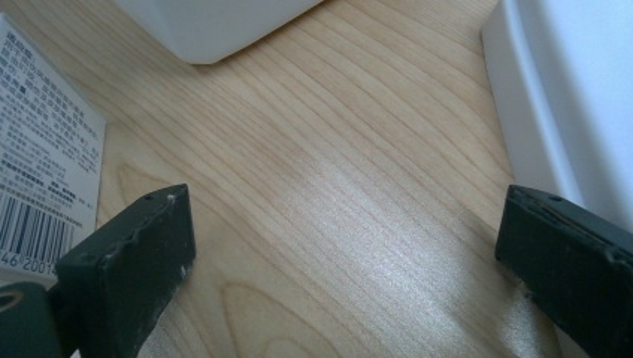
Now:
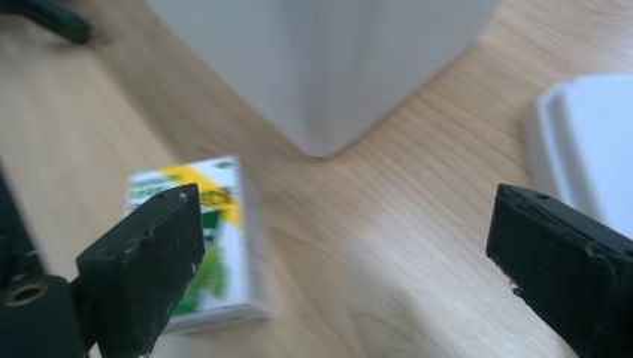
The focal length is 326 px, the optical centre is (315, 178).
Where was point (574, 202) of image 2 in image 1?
[549, 112]
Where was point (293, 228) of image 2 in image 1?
[149, 162]
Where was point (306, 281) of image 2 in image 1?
hidden
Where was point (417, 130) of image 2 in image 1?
[343, 38]
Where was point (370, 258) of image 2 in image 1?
[259, 202]
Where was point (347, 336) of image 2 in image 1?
[207, 318]
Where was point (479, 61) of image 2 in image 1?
out of view
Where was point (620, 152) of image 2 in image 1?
[614, 41]
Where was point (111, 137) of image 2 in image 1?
out of view
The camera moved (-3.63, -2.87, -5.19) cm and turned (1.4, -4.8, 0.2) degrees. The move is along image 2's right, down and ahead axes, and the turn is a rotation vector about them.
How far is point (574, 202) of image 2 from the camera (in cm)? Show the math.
In image 1: (549, 112)
Lens distortion: small
Without the rotation = (549, 112) rotated by (-1.4, 4.8, -0.2) degrees = (592, 115)
Disparity in y = 115 - 202 = -87 px
Pixels from centre = 115 - 178 = -63 px
Depth = (focal length * move down - pixels from centre * move ahead) / disparity = (326 * (-2.87) - (-63) * (-5.19)) / (-87) = (-935.62 - 326.97) / (-87) = -1262.59 / (-87) = 14.5 cm
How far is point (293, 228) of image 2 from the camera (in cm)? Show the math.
In image 1: (149, 162)
Lens distortion: small
Without the rotation = (149, 162) rotated by (-1.4, 4.8, -0.2) degrees = (182, 171)
Disparity in x = 182 - 293 = -111 px
Pixels from centre = 182 - 315 = -133 px
Depth = (focal length * move right - pixels from centre * move ahead) / disparity = (326 * (-3.63) - (-133) * (-5.19)) / (-111) = (-1183.38 - 690.27) / (-111) = -1873.65 / (-111) = 16.9 cm
